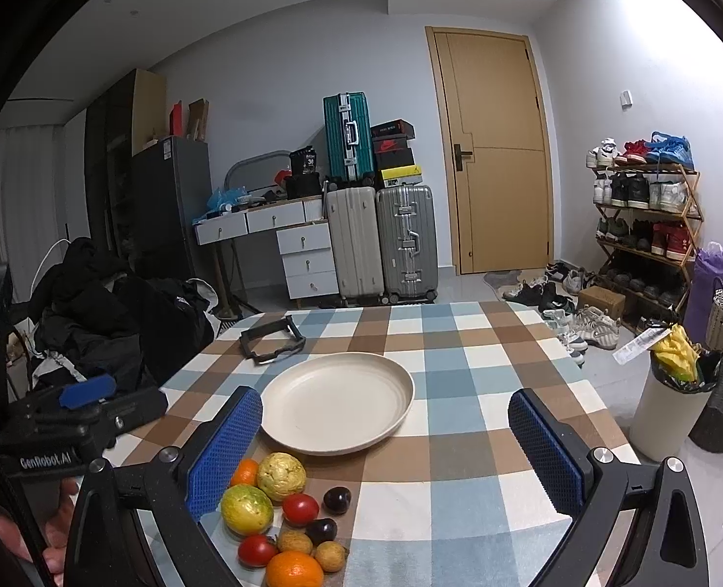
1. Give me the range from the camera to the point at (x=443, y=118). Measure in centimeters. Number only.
200.0
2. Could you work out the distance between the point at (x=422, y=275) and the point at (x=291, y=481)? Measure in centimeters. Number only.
174.6
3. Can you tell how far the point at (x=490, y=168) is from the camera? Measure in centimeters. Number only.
210.1
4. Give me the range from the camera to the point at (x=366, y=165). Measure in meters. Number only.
1.771
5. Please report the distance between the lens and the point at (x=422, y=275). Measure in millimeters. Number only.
1881
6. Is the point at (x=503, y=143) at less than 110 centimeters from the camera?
No
